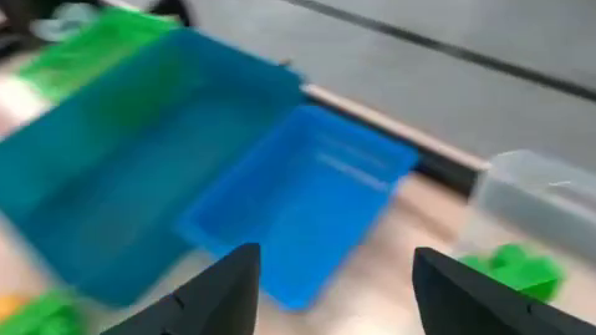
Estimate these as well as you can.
For this image, determine the depth of the green brick at (512,269). A rough figure will do. Tell me briefly.
=> 263 millimetres from the camera.
I'm wondering how far the surface at (164,226) is from the green brick at (512,269). A rough figure will do. Tell me briefly.
=> Roughly 241 millimetres.
Let me know the depth of the surface at (164,226). A rough figure will do. Tell me briefly.
=> Close to 291 millimetres.
